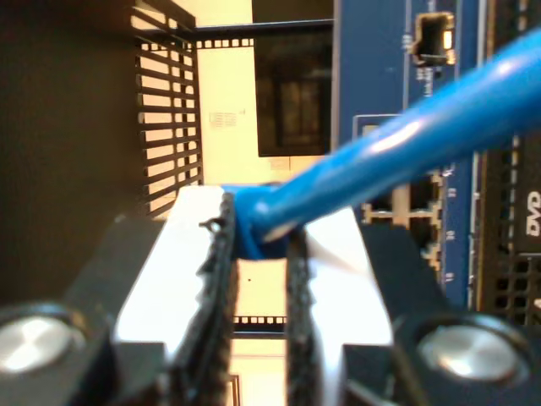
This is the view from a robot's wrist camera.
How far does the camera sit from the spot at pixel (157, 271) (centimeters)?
I'd estimate 7.9 centimeters.
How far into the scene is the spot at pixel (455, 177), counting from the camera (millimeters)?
Somewhere near 172 millimeters.
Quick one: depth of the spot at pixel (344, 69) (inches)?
It's roughly 6.8 inches from the lens.
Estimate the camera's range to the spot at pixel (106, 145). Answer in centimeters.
34.7 centimeters.
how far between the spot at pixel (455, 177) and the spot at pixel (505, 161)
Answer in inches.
Best guess: 0.7 inches.
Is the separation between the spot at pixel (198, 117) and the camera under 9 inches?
no
